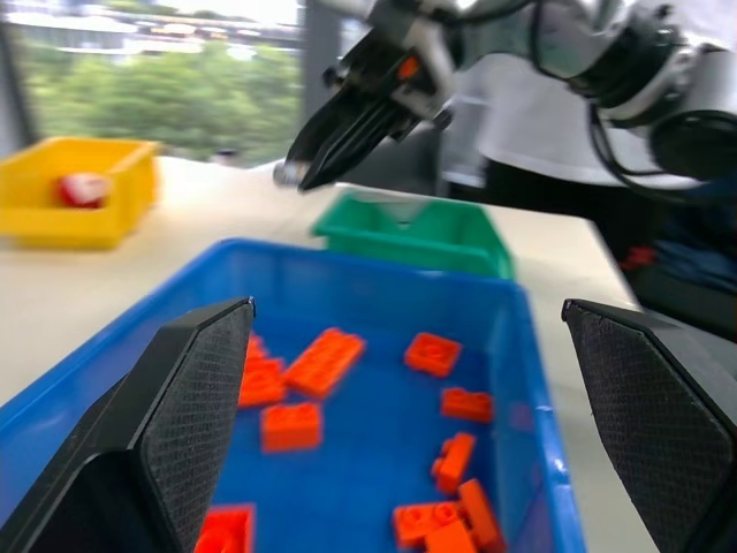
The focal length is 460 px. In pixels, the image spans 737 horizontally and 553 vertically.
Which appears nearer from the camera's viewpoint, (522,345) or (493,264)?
(522,345)

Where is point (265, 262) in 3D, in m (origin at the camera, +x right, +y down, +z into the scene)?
(-0.081, -0.016, 0.354)

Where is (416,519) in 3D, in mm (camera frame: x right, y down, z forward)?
(23, 112, 213)

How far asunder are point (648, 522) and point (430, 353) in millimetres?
258

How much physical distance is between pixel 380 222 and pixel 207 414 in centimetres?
41.5

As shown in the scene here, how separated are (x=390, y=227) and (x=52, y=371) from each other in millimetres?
335

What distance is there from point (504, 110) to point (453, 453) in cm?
79.1

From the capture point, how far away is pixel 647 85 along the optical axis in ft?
0.96

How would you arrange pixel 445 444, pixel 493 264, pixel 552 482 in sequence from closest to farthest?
pixel 552 482, pixel 445 444, pixel 493 264

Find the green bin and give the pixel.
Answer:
(413,229)

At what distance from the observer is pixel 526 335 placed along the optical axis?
0.27 m

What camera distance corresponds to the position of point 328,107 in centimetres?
29.0

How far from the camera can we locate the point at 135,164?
19.47 inches

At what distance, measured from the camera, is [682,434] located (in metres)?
0.06

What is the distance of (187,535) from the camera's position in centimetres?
6.5

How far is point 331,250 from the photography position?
352 millimetres

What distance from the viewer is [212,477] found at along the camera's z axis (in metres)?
0.07

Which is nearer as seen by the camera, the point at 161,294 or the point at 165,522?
the point at 165,522
